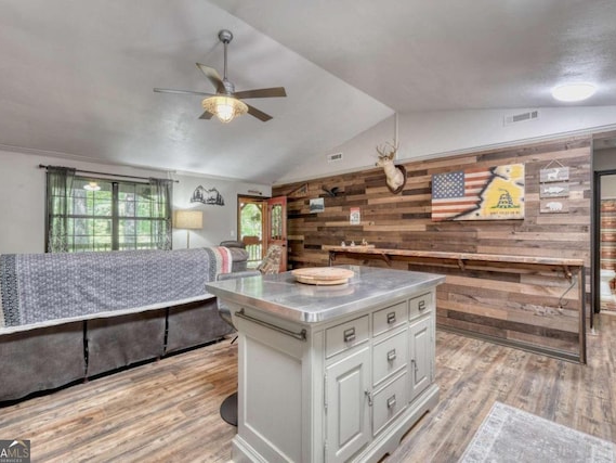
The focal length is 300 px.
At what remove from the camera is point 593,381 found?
2535mm

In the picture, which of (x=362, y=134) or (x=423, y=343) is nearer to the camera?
(x=423, y=343)

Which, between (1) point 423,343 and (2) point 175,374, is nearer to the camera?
(1) point 423,343

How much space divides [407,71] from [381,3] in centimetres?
112

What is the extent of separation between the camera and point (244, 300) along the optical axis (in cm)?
147

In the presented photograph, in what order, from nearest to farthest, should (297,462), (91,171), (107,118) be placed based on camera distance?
(297,462) → (107,118) → (91,171)

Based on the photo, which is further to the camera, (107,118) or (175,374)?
(107,118)

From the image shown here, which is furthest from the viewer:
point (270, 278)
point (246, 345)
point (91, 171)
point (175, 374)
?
point (91, 171)

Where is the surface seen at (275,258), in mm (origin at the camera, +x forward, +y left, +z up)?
(3911, 426, -355)

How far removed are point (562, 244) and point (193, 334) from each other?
3.98 meters

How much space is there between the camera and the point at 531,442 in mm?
1792

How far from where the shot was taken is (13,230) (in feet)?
14.6

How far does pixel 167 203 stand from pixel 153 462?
496 centimetres

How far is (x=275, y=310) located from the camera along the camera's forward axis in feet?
4.25

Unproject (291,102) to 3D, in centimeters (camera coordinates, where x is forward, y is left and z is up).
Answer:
(432, 23, 187)

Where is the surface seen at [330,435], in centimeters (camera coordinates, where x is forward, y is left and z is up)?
(137, -10, -93)

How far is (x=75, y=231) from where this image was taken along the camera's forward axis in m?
4.97

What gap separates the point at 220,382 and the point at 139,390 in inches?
24.3

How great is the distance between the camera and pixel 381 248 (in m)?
4.83

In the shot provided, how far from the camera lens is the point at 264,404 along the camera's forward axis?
60.3 inches

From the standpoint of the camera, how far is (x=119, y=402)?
86.6 inches

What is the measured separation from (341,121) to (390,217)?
1.80 meters

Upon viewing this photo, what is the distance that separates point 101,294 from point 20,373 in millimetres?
703
